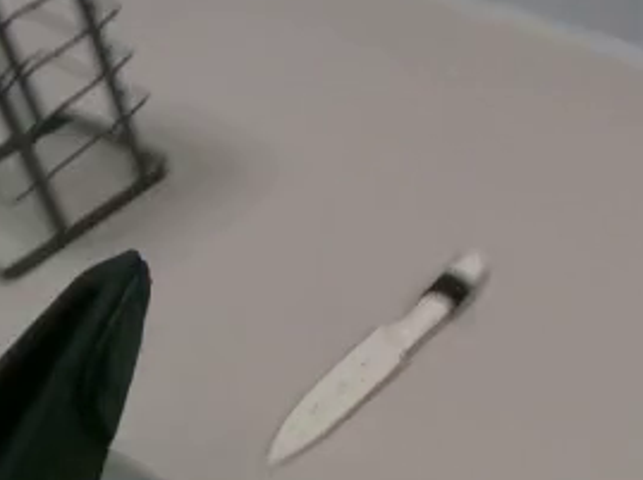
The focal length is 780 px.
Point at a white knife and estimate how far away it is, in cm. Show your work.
Location: (381, 354)
Edges: (267, 457), (484, 262)
Apparent size = sqrt((484 - 267)**2 + (457 - 262)**2) = 292 px
Real size ~ 17.9 cm
Depth = focal length * real size / apparent size = 780 * 17.9 / 292 = 47.8 cm
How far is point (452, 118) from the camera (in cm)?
58.5
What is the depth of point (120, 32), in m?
0.667
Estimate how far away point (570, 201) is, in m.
0.529
